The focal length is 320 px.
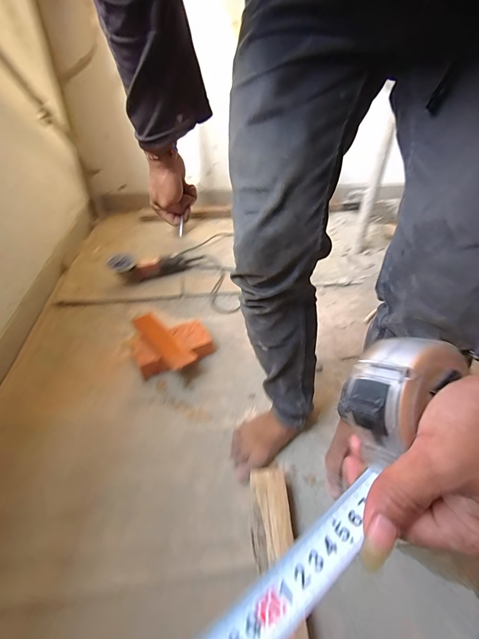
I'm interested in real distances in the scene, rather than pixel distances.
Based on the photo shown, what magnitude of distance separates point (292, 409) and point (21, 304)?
2.566 ft

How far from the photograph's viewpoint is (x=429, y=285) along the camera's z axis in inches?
10.49

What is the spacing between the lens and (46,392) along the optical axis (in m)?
0.735

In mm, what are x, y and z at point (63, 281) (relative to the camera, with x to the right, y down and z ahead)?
(-596, -128, 1086)

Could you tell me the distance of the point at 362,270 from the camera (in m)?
1.215

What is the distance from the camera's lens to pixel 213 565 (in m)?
0.499

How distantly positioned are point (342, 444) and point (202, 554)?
297 mm

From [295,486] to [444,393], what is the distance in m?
0.521

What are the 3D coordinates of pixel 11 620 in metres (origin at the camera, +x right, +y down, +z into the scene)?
(-0.322, 0.425, 0.452)

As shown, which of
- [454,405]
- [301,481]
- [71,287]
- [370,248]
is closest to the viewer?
[454,405]

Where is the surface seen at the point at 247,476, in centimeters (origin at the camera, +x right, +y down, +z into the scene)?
(1.5, 29.3, 59.7)

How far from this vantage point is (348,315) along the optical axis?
1004 mm

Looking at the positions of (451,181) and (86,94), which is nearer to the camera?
(451,181)

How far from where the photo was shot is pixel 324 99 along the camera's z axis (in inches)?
12.90

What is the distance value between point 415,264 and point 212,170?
151.7 cm

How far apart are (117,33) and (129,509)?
2.218 feet

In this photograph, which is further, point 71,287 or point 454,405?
point 71,287

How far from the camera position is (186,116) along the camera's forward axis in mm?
432

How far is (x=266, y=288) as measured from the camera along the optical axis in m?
0.406

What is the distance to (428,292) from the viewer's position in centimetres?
26.9

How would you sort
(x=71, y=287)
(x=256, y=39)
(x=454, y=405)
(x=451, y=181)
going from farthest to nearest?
(x=71, y=287), (x=256, y=39), (x=451, y=181), (x=454, y=405)

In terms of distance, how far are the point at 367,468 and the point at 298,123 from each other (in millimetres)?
317

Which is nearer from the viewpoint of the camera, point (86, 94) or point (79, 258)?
point (79, 258)
